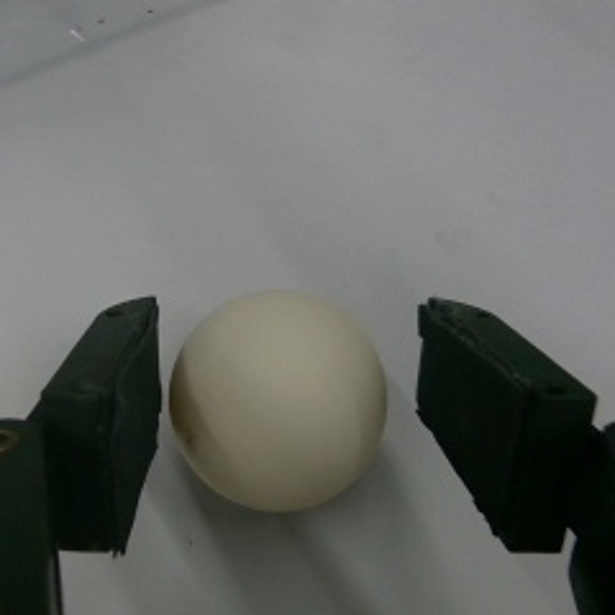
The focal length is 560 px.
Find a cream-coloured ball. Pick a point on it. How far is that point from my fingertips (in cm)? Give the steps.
Where the fingertips would meet: at (289, 339), depth ≈ 11.2 cm
Cream-coloured ball: at (278, 380), depth ≈ 8.2 cm
Forward = object depth - fingertip depth = 8.2 - 11.2 = -3.0 cm
Right of the fingertips ≈ -0.4 cm
Down from the fingertips ≈ 0.4 cm
Total distance = √(forward² + right² + down²) = √((-3.0)² + (-0.4)² + 0.4²) = 3.1 cm
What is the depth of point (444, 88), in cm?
16.4
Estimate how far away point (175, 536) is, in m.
0.111
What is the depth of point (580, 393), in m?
0.067
